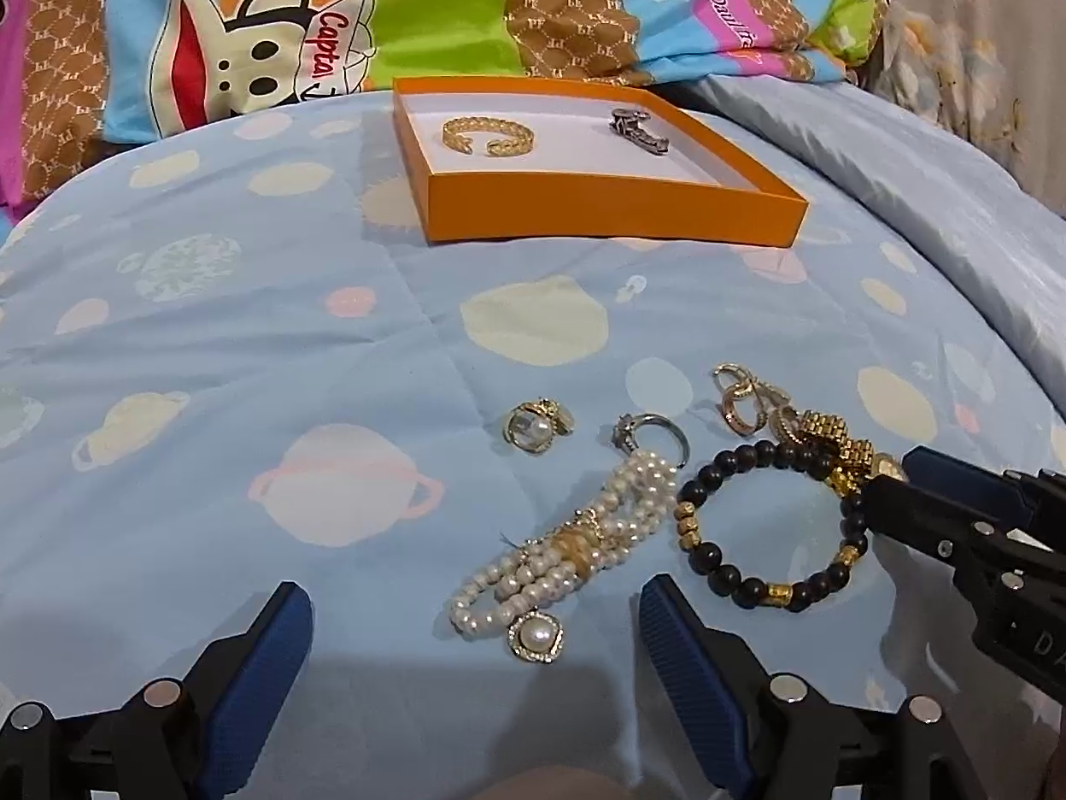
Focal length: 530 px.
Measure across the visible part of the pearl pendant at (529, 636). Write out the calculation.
Real size ≈ 1.4 cm
Edge pixels: (506, 636), (563, 636)
Apparent size = 563 - 506 = 57 px
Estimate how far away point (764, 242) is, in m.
0.240
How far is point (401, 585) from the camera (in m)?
0.125
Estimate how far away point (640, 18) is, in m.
0.407
